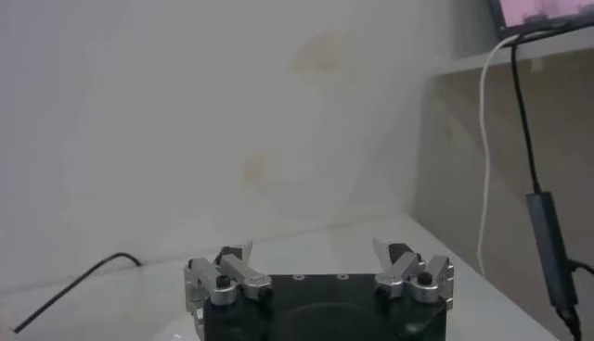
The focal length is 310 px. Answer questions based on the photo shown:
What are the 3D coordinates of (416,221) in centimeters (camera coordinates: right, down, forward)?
(23.8, 9.1, 62.1)

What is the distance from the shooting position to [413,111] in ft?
1.90

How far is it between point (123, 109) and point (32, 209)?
0.888 feet

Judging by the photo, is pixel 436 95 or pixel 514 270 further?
pixel 514 270

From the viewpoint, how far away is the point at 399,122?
0.58 meters

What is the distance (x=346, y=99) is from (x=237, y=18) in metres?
0.24

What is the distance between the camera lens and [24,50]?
504mm

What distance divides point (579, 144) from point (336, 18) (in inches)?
21.12

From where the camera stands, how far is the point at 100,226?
1.880 ft

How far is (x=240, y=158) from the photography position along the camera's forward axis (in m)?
0.57

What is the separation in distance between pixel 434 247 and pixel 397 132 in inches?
8.90

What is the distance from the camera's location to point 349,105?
22.25 inches

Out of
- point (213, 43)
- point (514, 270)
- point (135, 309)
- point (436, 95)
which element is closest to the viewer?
point (135, 309)

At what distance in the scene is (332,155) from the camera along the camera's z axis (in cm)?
58.1

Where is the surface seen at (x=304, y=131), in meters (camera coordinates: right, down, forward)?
(0.010, -0.084, 0.567)

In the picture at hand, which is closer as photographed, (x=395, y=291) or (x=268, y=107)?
(x=395, y=291)

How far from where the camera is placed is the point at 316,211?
600 mm

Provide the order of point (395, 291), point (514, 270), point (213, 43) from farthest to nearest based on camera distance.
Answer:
point (514, 270) → point (213, 43) → point (395, 291)

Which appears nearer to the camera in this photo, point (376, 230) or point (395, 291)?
point (395, 291)

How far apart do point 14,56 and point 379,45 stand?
62.3 centimetres

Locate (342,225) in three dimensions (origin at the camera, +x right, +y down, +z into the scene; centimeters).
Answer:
(8.5, 9.7, 60.3)

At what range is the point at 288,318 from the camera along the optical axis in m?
0.13

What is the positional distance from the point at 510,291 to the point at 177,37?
2.730ft
